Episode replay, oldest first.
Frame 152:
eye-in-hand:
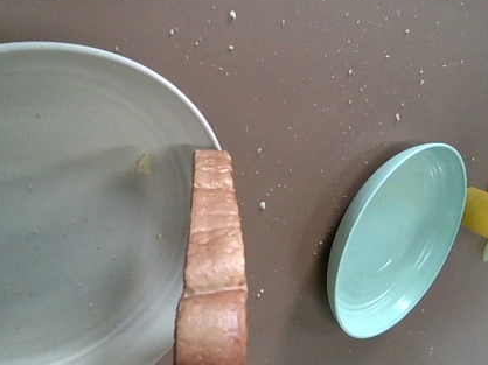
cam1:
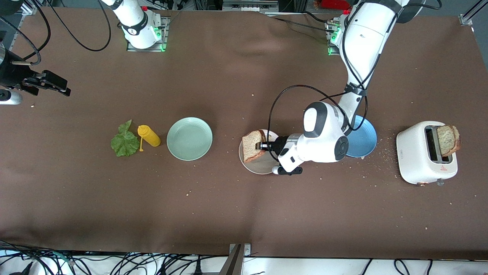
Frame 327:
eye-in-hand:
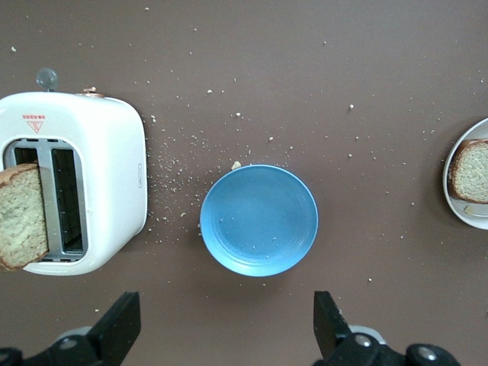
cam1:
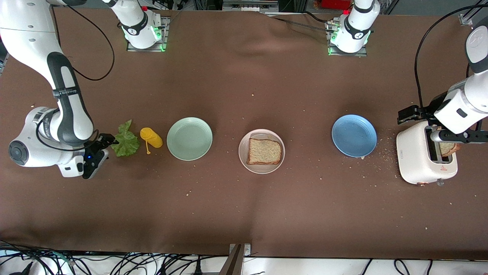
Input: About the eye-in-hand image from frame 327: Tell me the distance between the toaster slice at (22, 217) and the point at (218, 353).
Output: Roughly 43.8cm
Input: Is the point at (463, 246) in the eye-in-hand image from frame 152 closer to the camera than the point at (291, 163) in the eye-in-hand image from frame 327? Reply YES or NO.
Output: NO
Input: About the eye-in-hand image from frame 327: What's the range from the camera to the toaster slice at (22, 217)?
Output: Roughly 32.2cm
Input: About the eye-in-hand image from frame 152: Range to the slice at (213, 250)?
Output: Roughly 14.3cm
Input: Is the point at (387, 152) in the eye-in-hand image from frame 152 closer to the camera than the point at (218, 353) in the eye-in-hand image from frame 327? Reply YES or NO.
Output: YES
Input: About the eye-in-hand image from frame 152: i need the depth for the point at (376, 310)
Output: Roughly 46.9cm
